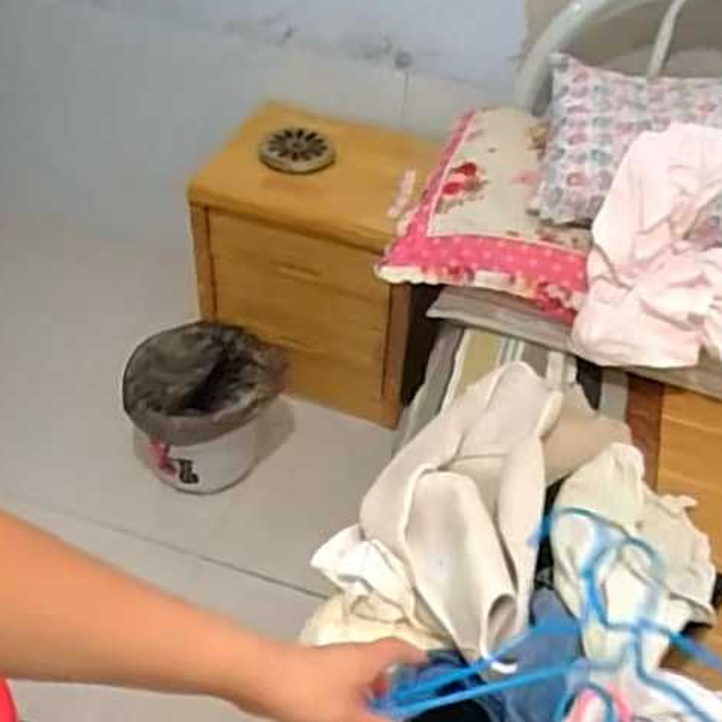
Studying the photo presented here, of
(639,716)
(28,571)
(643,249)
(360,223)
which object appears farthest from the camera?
(360,223)

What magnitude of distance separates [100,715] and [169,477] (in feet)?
1.77

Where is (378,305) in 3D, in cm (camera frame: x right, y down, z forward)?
(3.6, -10.8, 180.1)

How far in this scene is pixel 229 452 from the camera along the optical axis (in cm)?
172.4

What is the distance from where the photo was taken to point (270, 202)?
1.88 metres

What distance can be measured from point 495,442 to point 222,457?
674 mm

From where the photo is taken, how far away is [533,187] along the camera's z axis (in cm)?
151.6

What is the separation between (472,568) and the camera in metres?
1.07

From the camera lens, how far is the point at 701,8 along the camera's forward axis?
1.50m

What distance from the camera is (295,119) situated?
207.1 centimetres

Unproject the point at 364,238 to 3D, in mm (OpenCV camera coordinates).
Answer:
(8, -228, 1714)

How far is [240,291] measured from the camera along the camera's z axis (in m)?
1.98

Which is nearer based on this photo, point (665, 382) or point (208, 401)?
point (665, 382)

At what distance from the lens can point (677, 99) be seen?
1.49 meters

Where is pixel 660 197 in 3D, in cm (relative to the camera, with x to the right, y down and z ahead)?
(46.0, -24.7, 137.6)

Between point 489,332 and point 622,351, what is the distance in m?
0.26

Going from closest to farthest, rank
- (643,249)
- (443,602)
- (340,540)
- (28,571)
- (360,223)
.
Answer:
(28,571) < (443,602) < (340,540) < (643,249) < (360,223)

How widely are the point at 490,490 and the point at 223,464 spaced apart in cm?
68.3

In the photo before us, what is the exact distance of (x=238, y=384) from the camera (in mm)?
1684

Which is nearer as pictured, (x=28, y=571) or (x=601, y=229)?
(x=28, y=571)

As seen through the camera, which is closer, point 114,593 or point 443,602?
point 114,593

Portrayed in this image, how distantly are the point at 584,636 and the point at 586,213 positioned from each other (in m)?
0.75

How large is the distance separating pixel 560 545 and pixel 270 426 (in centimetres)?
111.0
